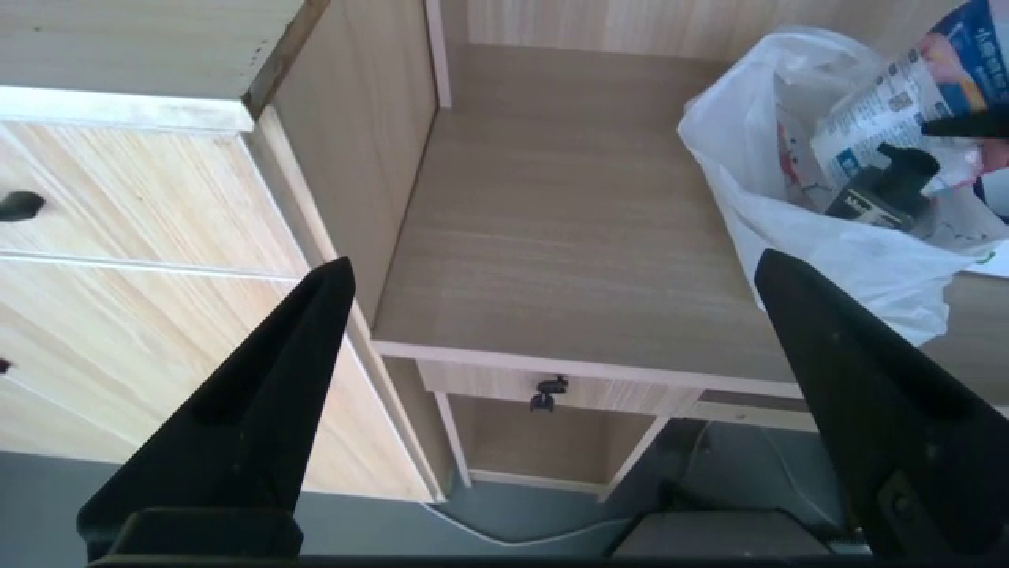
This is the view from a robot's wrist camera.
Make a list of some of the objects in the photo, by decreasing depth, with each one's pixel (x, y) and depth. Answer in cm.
white plastic bag: [732, 128], 53.9 cm
wooden drawer cabinet: [640, 398], 52.6 cm
black bottle: [891, 198], 41.7 cm
blue and white package: [959, 67], 36.7 cm
wooden drawer cabinet: [109, 194], 30.4 cm

